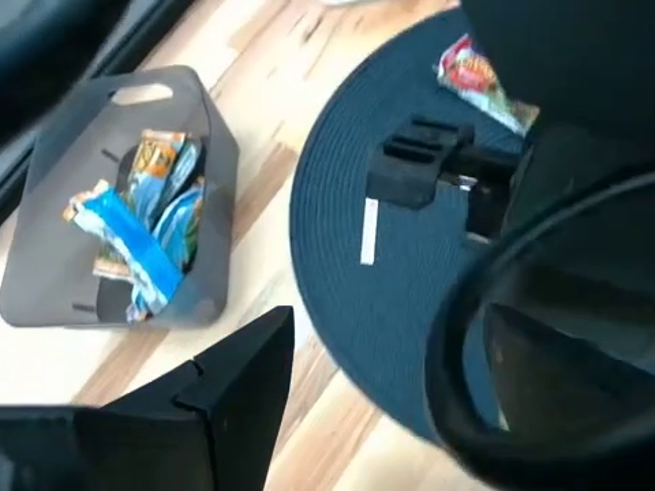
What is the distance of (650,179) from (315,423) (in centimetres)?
27.0

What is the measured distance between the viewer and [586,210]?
0.329 ft

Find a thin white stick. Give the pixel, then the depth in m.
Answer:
(369, 228), 0.347 m

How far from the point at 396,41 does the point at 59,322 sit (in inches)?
14.08

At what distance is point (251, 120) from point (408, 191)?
274mm

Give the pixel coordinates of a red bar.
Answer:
(485, 75)

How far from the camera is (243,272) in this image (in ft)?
1.197

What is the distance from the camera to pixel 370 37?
409 millimetres

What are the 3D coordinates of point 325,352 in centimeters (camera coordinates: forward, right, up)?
(32.7, -0.1, -7.9)

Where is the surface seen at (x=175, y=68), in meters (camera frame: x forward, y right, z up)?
(0.338, -0.114, 0.133)

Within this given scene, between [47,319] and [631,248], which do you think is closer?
[631,248]

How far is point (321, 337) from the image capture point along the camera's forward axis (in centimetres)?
33.0

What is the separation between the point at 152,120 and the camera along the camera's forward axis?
399 mm

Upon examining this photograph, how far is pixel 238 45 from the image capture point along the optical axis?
44.6 centimetres

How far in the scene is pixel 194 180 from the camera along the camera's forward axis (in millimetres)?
383

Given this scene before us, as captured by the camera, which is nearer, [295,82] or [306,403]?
[306,403]

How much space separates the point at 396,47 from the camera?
1.297ft

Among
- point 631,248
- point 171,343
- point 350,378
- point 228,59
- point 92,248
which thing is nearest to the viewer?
point 631,248

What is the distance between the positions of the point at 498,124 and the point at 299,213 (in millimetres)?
176
